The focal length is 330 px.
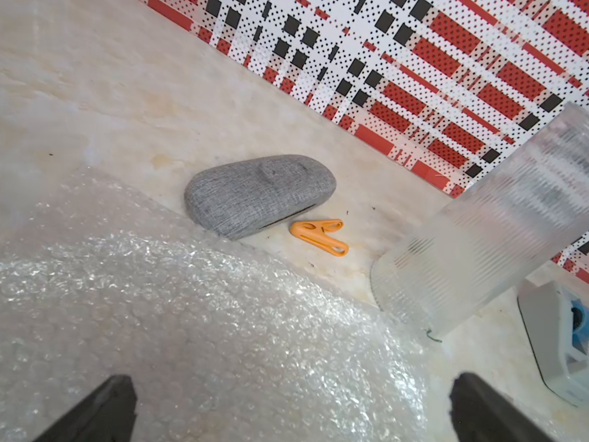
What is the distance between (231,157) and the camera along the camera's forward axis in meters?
0.338

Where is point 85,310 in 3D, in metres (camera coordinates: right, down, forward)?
(-0.122, 0.048, 0.193)

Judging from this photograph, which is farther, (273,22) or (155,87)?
(273,22)

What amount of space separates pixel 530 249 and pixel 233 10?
17.81 inches

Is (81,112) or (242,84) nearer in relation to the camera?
(81,112)

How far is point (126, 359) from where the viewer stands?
19.0 centimetres

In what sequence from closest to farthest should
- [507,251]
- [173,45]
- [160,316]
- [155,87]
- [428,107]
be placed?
[160,316], [507,251], [155,87], [173,45], [428,107]

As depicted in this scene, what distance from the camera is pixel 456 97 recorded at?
49.0 cm

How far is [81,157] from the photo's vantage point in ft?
0.831

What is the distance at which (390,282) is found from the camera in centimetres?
32.0

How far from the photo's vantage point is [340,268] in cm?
31.9

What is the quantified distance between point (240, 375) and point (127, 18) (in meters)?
0.434

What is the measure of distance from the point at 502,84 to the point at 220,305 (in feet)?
1.586

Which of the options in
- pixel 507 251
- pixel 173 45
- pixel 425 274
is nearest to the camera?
pixel 507 251

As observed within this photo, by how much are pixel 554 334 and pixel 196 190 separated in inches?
16.03

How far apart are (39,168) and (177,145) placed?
0.111 metres

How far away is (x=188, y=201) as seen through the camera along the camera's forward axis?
9.96 inches

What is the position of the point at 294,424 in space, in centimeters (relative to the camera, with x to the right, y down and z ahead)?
(0.0, 11.8, 21.2)

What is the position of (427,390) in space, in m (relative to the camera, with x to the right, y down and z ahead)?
(0.109, 0.130, 0.282)

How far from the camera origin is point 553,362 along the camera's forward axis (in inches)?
14.37

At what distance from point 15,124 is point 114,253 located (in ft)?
0.420

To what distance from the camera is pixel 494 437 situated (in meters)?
0.079
